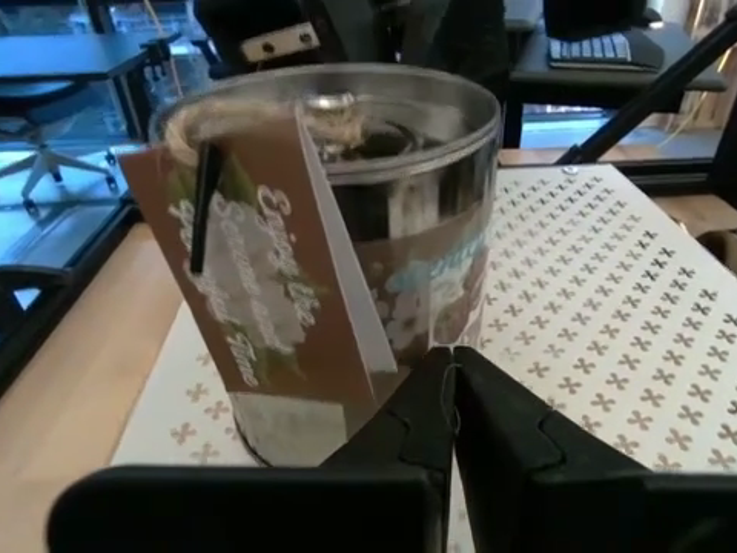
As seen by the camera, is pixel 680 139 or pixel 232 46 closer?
pixel 232 46

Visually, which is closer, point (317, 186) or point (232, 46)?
point (317, 186)

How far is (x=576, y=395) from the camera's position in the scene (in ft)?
0.513

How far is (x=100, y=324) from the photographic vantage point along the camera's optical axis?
0.465 metres

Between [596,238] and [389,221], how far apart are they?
0.565 ft

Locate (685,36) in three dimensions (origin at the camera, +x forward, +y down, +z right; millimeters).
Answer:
(1024, -520, 685)

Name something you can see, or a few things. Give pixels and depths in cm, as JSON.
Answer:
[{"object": "brown label", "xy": [267, 292], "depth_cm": 10.1}]

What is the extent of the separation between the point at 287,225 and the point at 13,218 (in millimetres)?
3083

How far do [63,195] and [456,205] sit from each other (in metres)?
3.182

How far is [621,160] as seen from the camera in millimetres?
677

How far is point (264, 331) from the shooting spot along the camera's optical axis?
0.107 meters

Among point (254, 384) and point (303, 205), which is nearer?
point (303, 205)

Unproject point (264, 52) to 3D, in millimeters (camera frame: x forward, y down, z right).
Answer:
(246, -109, -50)

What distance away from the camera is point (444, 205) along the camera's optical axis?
0.097 m

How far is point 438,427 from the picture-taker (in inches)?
2.67

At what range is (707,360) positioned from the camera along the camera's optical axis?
16.5cm

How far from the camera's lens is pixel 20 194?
2.788m

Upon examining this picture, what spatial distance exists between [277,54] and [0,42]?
2516 mm
